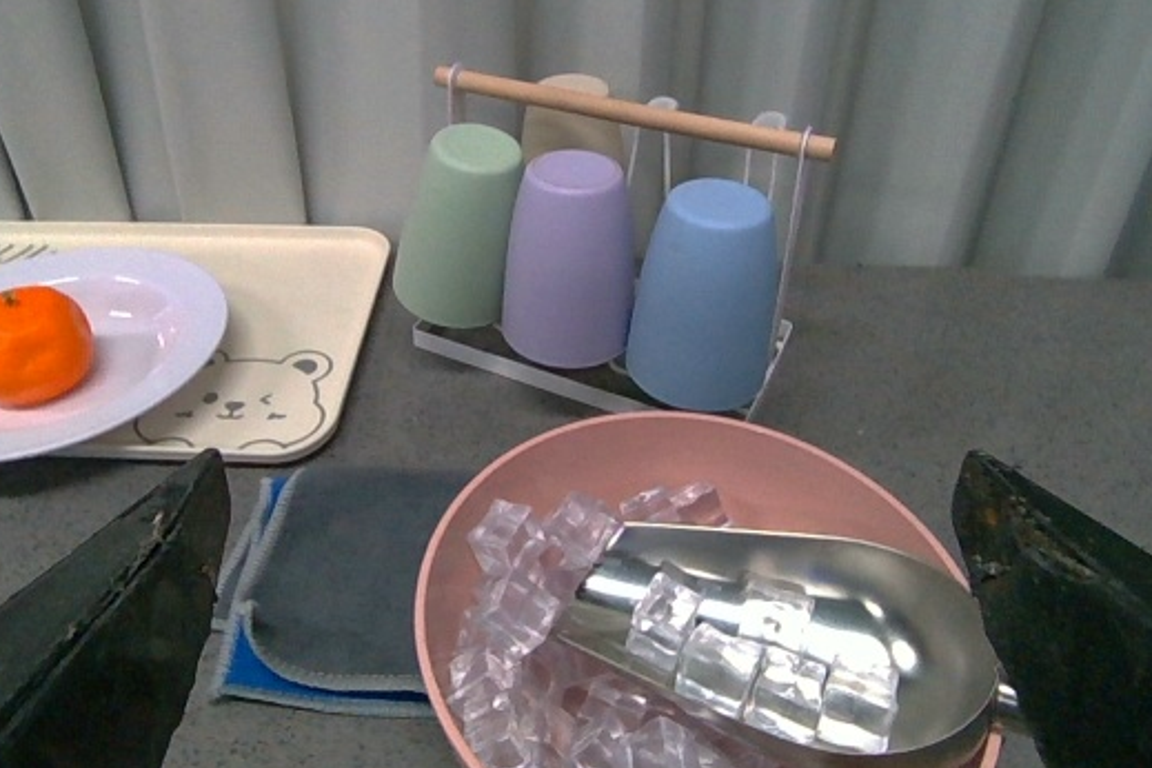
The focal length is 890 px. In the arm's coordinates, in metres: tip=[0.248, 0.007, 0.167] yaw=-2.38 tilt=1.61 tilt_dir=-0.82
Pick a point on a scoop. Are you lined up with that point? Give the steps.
Scoop: at (720, 620)
Where the gripper would land, going straight down: below the picture
Error right in the picture ≈ 0.065 m
Error up in the picture ≈ 0.144 m
Picture right, in the arm's axes = (cos(yaw), sin(yaw)) = (cos(-2.38), sin(-2.38)) = (-0.724, -0.690)
Picture up, in the arm's axes = (-sin(yaw), cos(yaw)) = (0.690, -0.724)
Move = error right × picture right + error up × picture up = 0.065 × (-0.724, -0.690) + 0.144 × (0.690, -0.724) = (0.052, -0.149) m
Target = tip + move = (0.248, 0.007) + (0.052, -0.149) = (0.300, -0.142) m
Length of the move = √(0.052² + (-0.149)²) = 0.158 m
Lined up (within 0.02 m)? 0.158 ≥ 0.02, so no
